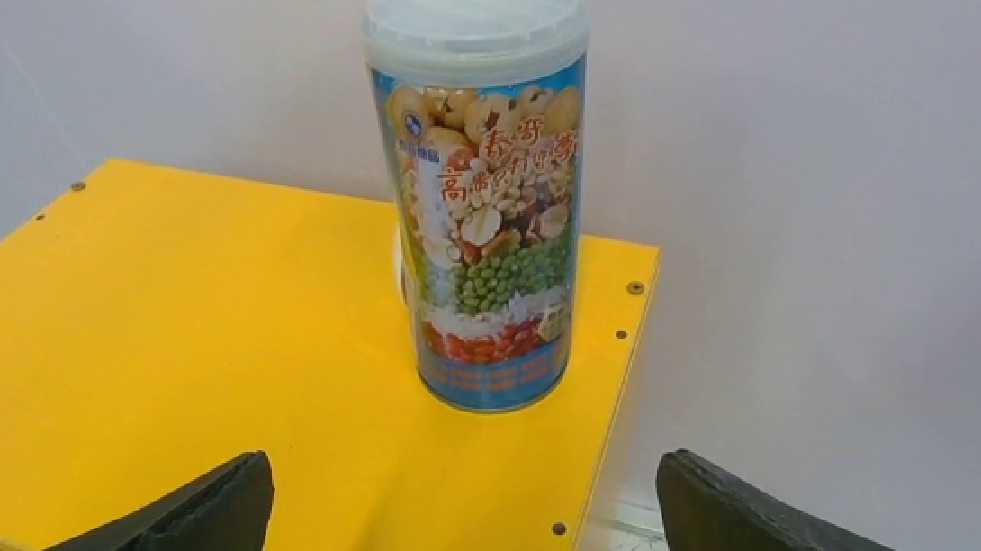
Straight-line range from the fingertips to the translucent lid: 119 millimetres.
